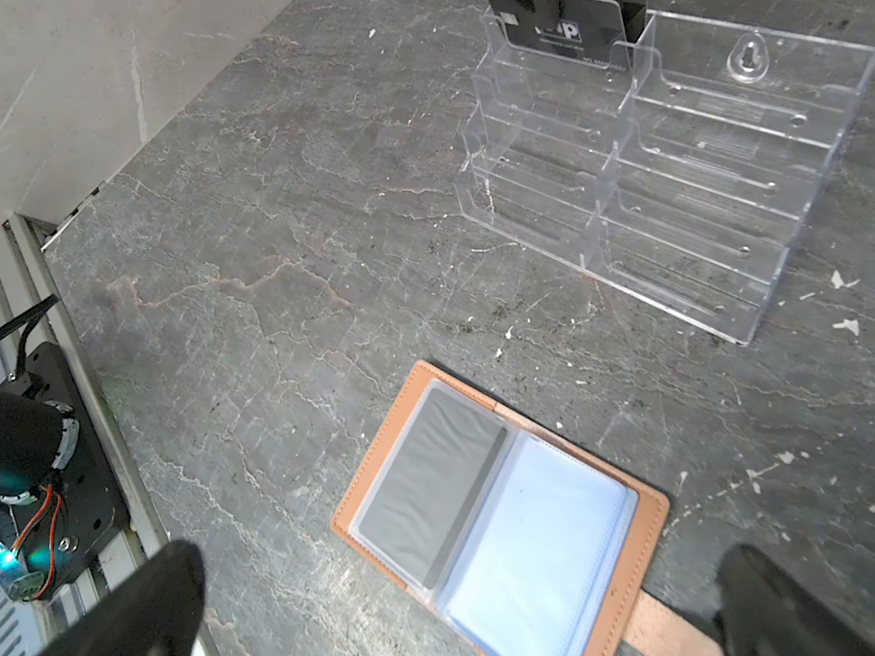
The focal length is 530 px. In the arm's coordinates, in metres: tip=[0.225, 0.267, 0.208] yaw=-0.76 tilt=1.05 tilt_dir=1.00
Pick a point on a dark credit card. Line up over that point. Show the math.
Dark credit card: at (433, 487)
Where the gripper would land: (582, 591)
Gap right in the picture ≈ -0.076 m
Gap up in the picture ≈ 0.048 m
Picture right, in the arm's axes = (cos(yaw), sin(yaw)) = (cos(-0.76), sin(-0.76)) = (0.725, -0.689)
Picture up, in the arm's axes = (-sin(yaw), cos(yaw)) = (0.689, 0.725)
Move = gap right * picture right + gap up * picture up = -0.076 * (0.725, -0.689) + 0.048 * (0.689, 0.725) = (-0.022, 0.087) m
Target = tip + move = (0.225, 0.267) + (-0.022, 0.087) = (0.203, 0.354) m
Distance to move = sqrt((-0.022)^2 + 0.087^2) = 0.090 m
Lined up already (within 0.02 m)? 0.090 >= 0.02, so no
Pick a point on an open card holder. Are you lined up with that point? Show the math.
Open card holder: at (646, 513)
Where the gripper would land: (582, 591)
Gap right in the picture ≈ 0.034 m
Gap up in the picture ≈ 0.031 m
Picture right, in the arm's axes = (cos(yaw), sin(yaw)) = (cos(-0.76), sin(-0.76)) = (0.725, -0.689)
Picture up, in the arm's axes = (-sin(yaw), cos(yaw)) = (0.689, 0.725)
Move = gap right * picture right + gap up * picture up = 0.034 * (0.725, -0.689) + 0.031 * (0.689, 0.725) = (0.046, -0.001) m
Target = tip + move = (0.225, 0.267) + (0.046, -0.001) = (0.271, 0.266) m
Distance to move = sqrt(0.046^2 + (-0.001)^2) = 0.046 m
Lined up (within 0.02 m)? 0.046 >= 0.02, so no
